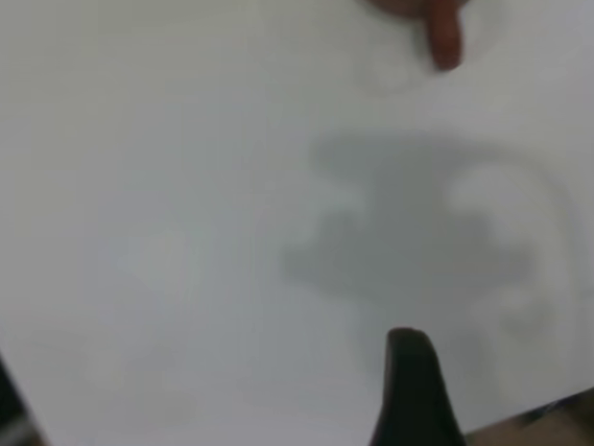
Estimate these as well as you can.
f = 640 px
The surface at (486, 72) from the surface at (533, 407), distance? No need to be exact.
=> Roughly 9 in in a straight line.
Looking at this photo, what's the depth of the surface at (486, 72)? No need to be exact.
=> About 16 in from the camera.
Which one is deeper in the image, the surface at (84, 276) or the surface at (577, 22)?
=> The surface at (84, 276) lies farther out.
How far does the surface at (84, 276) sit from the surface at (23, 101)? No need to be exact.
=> About 5 in.
